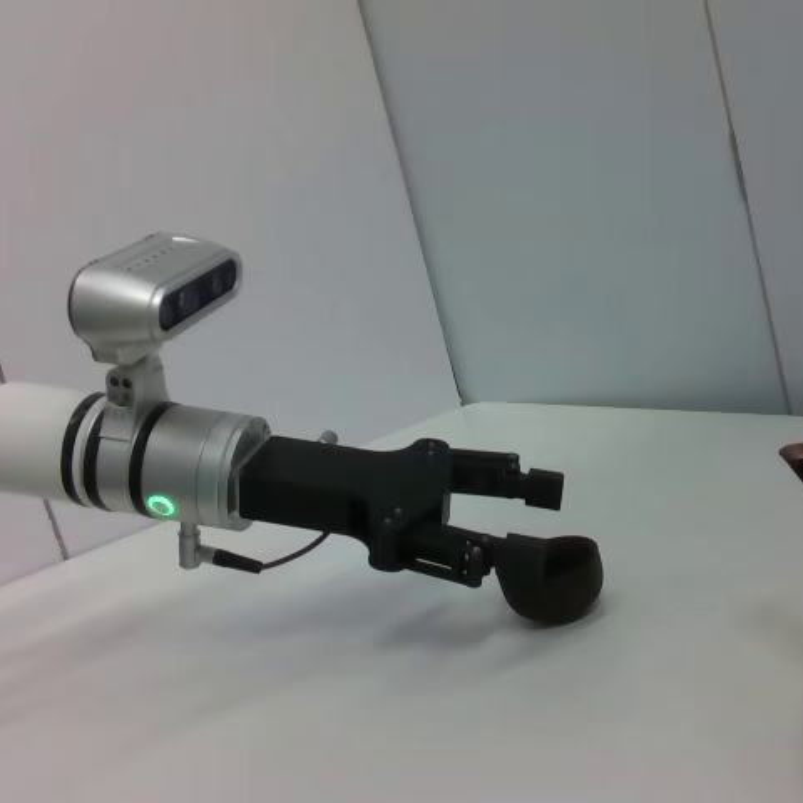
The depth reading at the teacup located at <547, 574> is 46.2 cm.
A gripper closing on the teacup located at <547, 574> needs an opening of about 5.0 cm.
